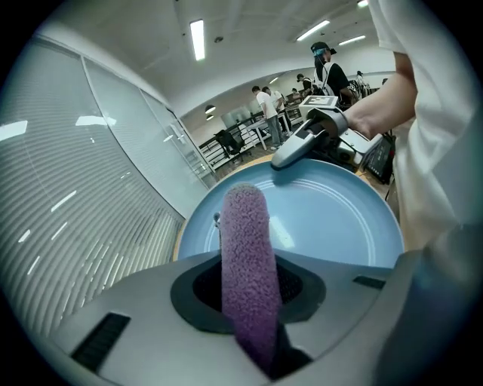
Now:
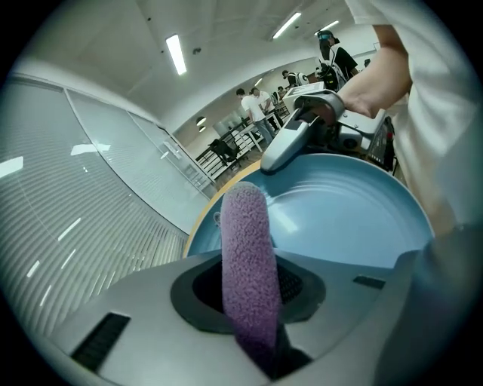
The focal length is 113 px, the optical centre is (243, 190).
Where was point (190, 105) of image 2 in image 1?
[202, 92]
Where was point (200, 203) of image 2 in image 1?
[198, 190]
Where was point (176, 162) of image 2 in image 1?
[180, 146]
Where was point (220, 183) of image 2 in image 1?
[220, 174]
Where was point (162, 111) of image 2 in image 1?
[173, 93]
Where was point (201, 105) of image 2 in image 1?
[213, 93]
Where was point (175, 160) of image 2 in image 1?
[179, 145]
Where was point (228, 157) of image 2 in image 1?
[231, 150]
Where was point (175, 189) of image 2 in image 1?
[176, 173]
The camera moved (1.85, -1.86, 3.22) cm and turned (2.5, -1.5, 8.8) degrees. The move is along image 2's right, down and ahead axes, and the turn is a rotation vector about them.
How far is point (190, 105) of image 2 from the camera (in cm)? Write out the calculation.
Same point in image 1: (202, 92)
Lens distortion: too large to triangulate
Depth ≈ 289.5 cm
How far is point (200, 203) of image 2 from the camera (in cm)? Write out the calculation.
Same point in image 1: (198, 190)
Lens distortion: small
Corrected for the turn = (198, 190) rotated by (-2.5, 1.5, -8.8) degrees = (202, 202)
Disparity in x = 202 - 200 = 2 px, too small to triangulate
Depth ≈ 150.9 cm
